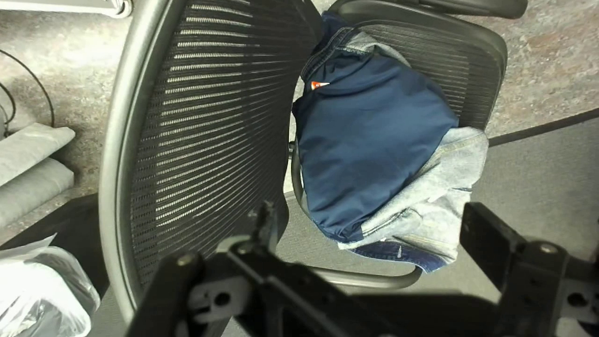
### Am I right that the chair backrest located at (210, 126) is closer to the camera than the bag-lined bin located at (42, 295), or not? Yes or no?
yes

